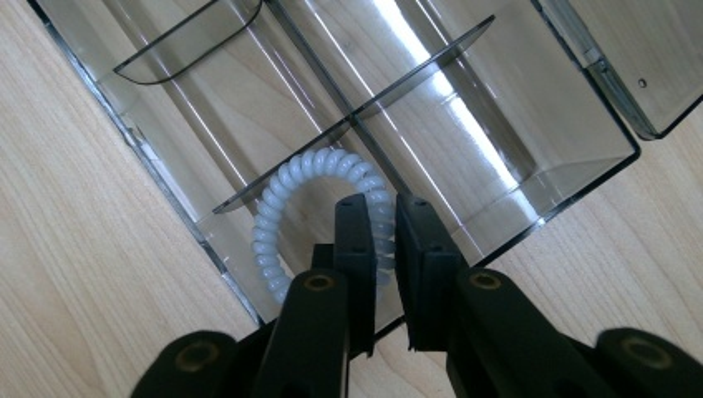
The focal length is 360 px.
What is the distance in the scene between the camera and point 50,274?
0.149m

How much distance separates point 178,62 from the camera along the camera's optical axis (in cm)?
14.1

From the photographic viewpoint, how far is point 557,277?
0.499 feet

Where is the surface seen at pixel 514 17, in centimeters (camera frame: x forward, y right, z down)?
(14.6, 6.7, -7.4)

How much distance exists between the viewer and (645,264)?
153mm

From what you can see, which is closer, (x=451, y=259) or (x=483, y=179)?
(x=451, y=259)

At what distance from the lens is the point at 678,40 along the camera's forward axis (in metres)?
0.150

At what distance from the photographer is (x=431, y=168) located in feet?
0.484

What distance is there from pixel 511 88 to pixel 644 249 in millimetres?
89

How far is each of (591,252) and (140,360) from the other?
0.643 feet

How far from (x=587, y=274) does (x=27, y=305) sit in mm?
235

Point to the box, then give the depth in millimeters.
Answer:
(538, 150), 149 millimeters

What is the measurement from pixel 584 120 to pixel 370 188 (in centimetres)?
10.8

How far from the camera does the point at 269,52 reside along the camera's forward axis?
0.146 m

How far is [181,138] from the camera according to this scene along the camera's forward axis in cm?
14.8

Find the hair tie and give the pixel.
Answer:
(286, 188)

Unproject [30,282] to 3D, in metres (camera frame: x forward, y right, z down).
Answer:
(0.149, -0.133, 0.035)

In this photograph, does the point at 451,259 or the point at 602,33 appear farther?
the point at 602,33
